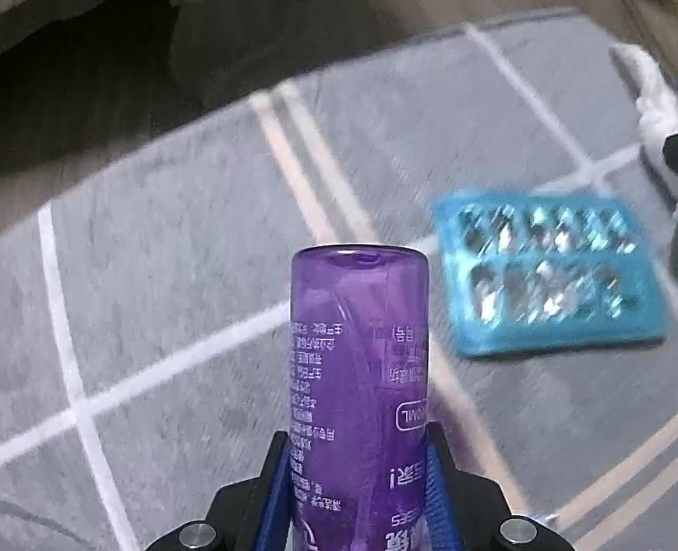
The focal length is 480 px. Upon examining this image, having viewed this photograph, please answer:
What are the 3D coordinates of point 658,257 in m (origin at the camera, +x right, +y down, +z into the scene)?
(0.146, -0.012, 0.186)

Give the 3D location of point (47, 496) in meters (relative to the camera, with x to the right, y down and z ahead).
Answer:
(-0.115, 0.081, 0.146)

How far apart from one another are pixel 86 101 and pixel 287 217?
530mm

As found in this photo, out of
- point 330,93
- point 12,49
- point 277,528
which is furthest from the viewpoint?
point 12,49

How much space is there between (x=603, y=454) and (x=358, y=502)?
11.6 cm

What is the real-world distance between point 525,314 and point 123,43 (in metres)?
0.699

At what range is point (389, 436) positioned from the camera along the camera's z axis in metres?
0.094

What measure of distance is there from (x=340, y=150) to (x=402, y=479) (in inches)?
6.04

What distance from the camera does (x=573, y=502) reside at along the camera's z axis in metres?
0.145

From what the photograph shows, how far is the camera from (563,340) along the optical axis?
16.6cm

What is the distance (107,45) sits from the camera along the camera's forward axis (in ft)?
2.009

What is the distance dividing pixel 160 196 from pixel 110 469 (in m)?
0.116

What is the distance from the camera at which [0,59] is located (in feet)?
2.061

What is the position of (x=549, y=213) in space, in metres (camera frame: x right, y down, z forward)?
(0.088, -0.027, 0.186)

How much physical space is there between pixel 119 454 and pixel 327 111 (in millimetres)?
174

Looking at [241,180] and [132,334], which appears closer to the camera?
[132,334]

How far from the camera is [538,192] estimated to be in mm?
201

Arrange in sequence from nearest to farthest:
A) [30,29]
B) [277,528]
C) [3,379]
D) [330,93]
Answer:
[277,528]
[3,379]
[330,93]
[30,29]

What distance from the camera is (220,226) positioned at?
0.194 metres

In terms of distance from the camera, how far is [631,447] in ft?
0.498

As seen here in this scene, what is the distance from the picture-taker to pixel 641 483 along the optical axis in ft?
0.477

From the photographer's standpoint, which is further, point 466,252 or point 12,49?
point 12,49

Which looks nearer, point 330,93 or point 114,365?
point 114,365
